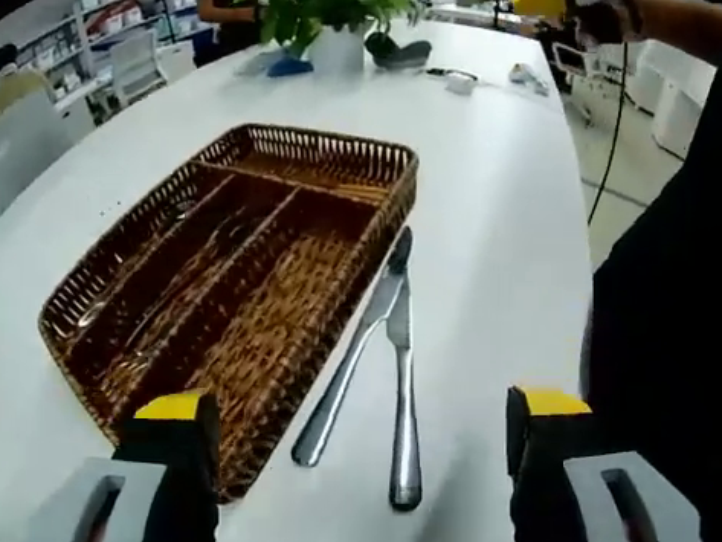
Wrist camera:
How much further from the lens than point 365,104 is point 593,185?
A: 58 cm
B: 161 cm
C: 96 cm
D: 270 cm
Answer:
C
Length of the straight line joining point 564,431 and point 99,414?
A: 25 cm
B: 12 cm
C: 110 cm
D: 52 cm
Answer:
A
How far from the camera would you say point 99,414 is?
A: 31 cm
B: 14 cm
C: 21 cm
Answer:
B
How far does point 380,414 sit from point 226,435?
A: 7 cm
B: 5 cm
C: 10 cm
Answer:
C
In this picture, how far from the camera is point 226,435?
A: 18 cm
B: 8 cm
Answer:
A
